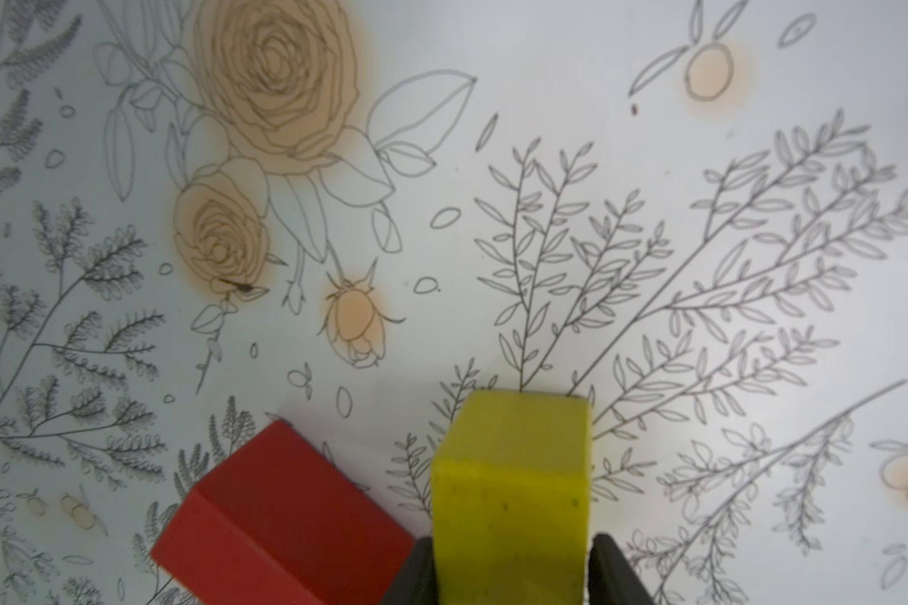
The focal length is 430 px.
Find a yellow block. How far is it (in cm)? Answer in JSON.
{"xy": [515, 464], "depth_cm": 7.7}
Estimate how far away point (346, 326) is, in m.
0.107
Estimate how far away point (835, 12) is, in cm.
7.2
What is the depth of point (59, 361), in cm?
12.9
